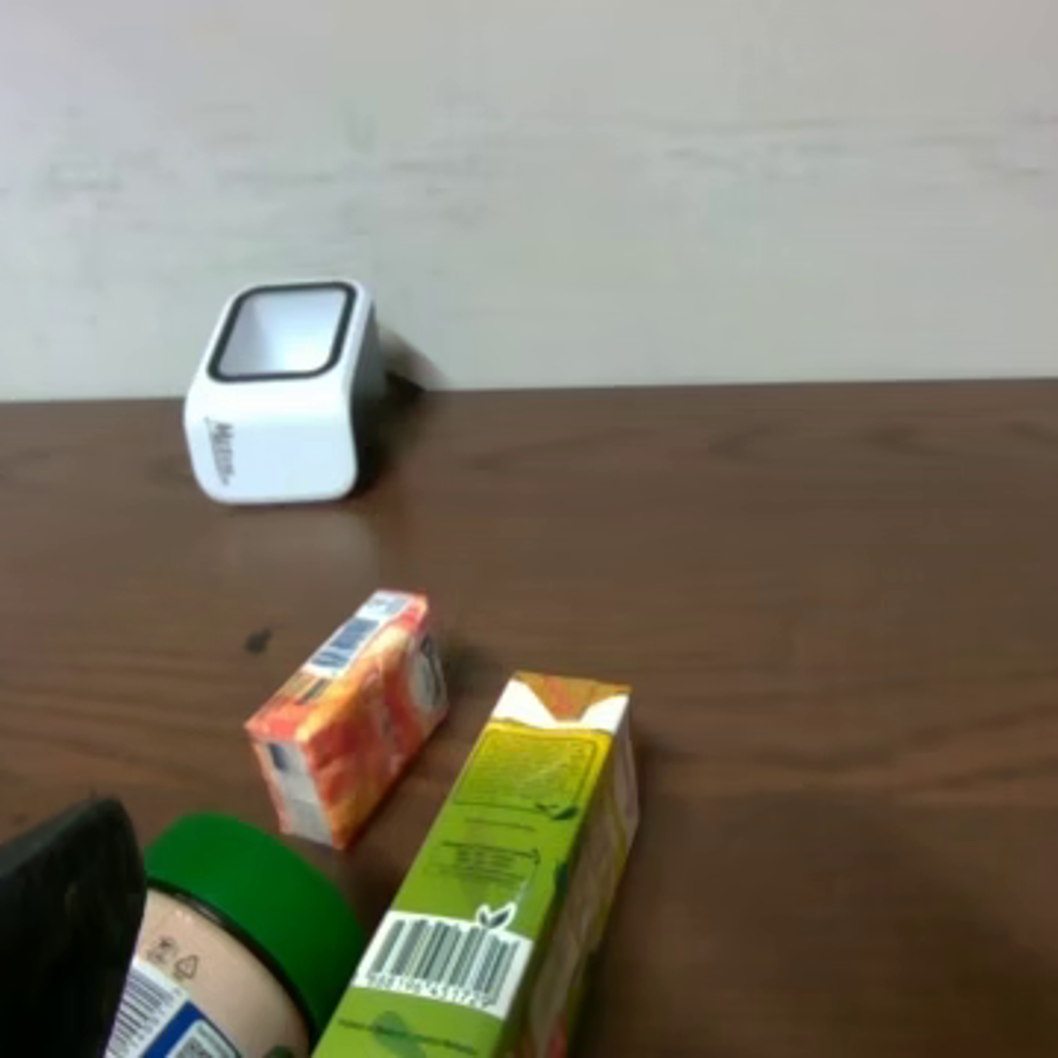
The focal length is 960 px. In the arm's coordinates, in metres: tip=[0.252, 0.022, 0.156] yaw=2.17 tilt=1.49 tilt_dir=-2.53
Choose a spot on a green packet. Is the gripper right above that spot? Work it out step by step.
Green packet: at (474, 965)
Where the gripper would land: below the image
Gap right in the image ~ -0.037 m
Gap up in the image ~ 0.065 m
Image right, in the arm's axes = (cos(yaw), sin(yaw)) = (cos(2.17), sin(2.17)) = (-0.564, 0.826)
Image up, in the arm's axes = (-sin(yaw), cos(yaw)) = (-0.826, -0.564)
Move = gap right * image right + gap up * image up = -0.037 * (-0.564, 0.826) + 0.065 * (-0.826, -0.564) = (-0.033, -0.067) m
Goal = tip + move = (0.252, 0.022) + (-0.033, -0.067) = (0.219, -0.045) m
Distance to move = sqrt((-0.033)**2 + (-0.067)**2) = 0.075 m
Lined up (within 0.02 m)? 0.075 >= 0.02, so no
